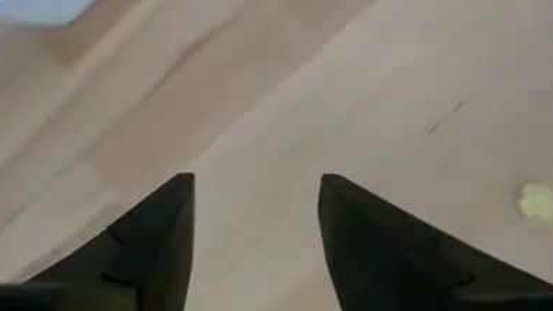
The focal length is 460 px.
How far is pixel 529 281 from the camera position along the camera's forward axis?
0.219 feet

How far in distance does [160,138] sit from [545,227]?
0.717 feet

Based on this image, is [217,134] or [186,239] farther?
[217,134]

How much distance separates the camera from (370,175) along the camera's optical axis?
270mm

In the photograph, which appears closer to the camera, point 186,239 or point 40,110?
point 186,239

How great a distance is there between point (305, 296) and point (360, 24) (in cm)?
15.9

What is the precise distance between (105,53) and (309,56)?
12.4 centimetres

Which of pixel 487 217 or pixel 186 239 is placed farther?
pixel 487 217

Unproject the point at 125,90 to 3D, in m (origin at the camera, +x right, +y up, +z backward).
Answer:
(-0.093, 0.040, -0.270)

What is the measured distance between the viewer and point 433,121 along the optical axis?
26.7cm

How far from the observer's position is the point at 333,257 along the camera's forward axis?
0.323 ft

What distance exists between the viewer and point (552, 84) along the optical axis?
0.263m

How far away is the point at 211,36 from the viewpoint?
266 millimetres

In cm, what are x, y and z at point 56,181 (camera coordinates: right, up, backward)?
(-14.0, -1.7, -27.7)

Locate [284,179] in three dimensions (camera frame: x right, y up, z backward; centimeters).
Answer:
(0.3, -1.4, -27.2)

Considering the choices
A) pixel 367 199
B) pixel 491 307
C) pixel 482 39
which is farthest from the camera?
pixel 482 39

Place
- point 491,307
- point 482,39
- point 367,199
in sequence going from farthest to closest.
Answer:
point 482,39 > point 367,199 > point 491,307

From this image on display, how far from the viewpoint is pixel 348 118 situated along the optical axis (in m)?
0.268

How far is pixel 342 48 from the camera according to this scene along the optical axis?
26.4cm

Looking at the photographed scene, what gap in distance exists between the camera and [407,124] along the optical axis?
0.877 feet

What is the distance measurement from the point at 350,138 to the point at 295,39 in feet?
0.213

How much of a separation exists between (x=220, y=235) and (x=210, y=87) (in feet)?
0.289

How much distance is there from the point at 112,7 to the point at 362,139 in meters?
0.169
